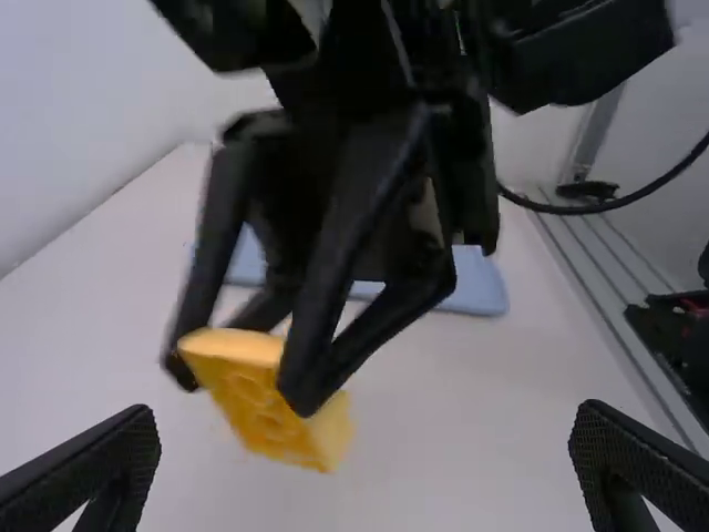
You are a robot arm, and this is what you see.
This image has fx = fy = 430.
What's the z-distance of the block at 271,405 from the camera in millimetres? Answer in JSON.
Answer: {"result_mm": 106}
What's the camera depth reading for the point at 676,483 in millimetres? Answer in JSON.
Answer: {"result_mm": 64}
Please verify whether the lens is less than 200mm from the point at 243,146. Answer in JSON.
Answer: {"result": true}
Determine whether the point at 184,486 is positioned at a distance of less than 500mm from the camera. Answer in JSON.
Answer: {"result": true}
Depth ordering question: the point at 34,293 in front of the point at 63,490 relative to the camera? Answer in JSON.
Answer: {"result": false}
